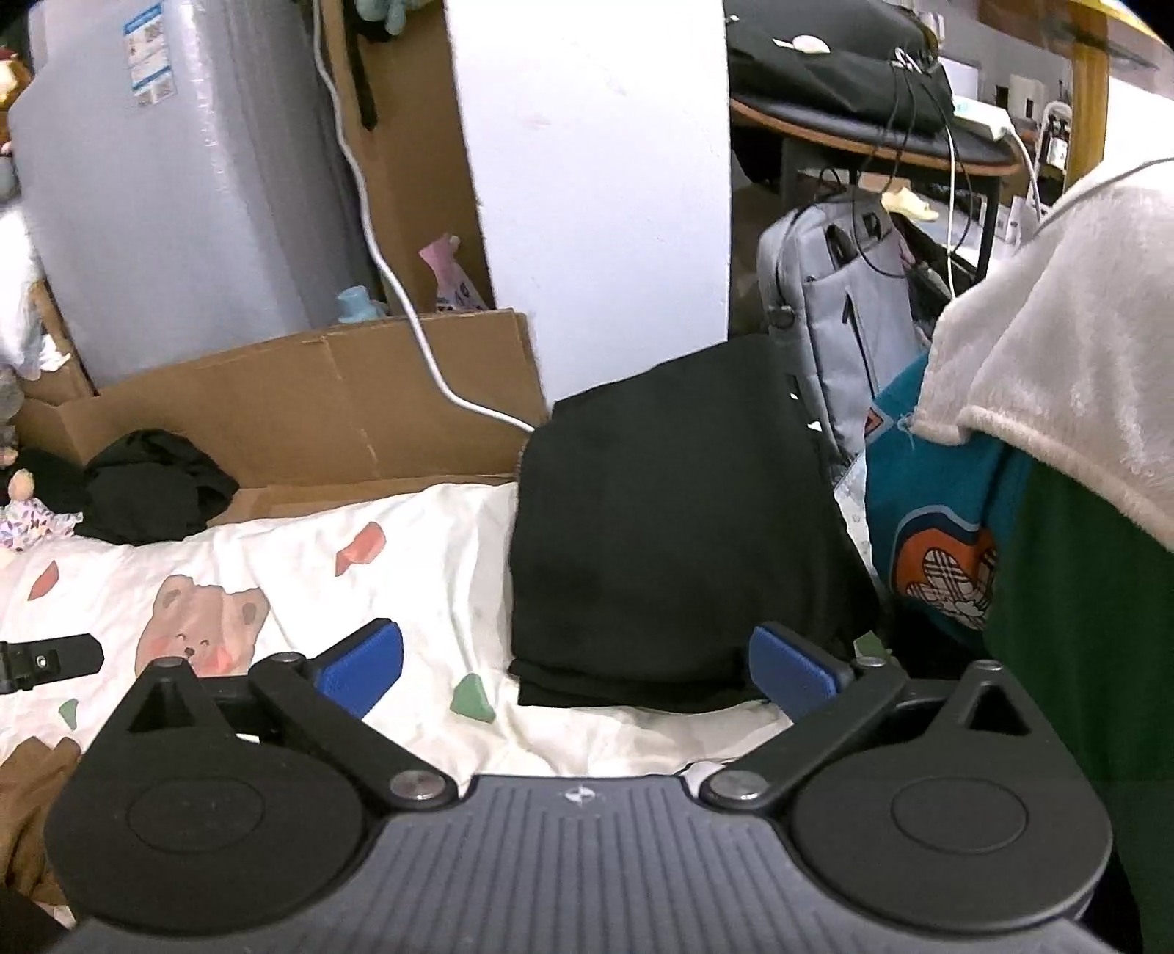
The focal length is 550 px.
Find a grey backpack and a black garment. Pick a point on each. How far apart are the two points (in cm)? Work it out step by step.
Grey backpack: at (841, 323), depth ≈ 53.2 cm
Black garment: at (679, 514), depth ≈ 43.6 cm
Difference across the image ≈ 29.1 cm
Depth difference = 53.2 − 43.6 = 9.6 cm
Distance = √(difference across the image² + depth difference²) = √(29.1² + 9.6²) = 30.6 cm
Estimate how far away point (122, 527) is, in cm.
59.5
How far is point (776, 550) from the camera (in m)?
0.41
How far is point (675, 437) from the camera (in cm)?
46.9
